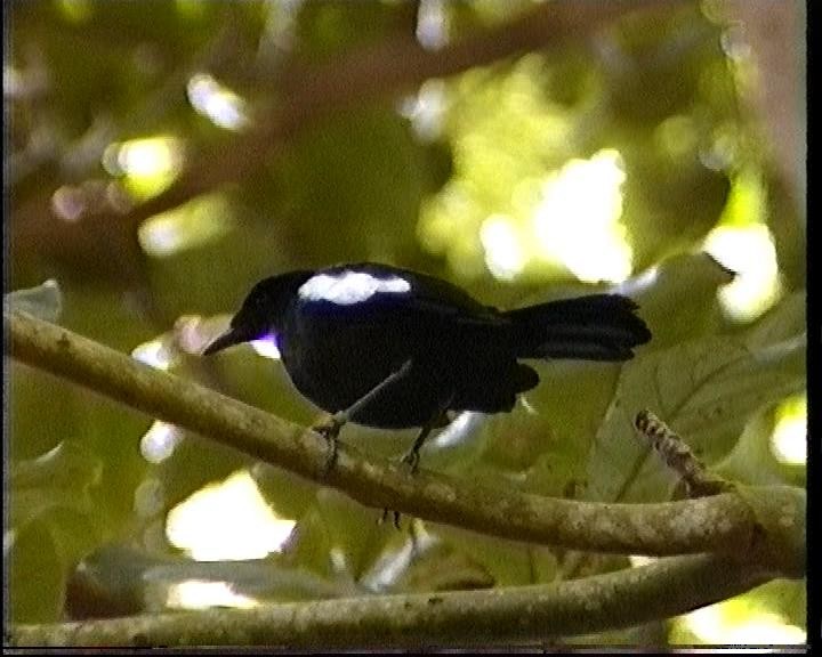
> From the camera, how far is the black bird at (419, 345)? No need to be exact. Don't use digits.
seven hundred ninety-seven millimetres
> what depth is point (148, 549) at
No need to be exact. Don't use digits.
seven hundred ninety-one millimetres
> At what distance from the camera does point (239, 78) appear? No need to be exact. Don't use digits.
eight hundred thirty-two millimetres
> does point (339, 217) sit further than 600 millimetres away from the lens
yes
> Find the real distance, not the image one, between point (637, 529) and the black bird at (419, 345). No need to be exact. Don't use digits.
one hundred eighteen millimetres
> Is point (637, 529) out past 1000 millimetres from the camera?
no
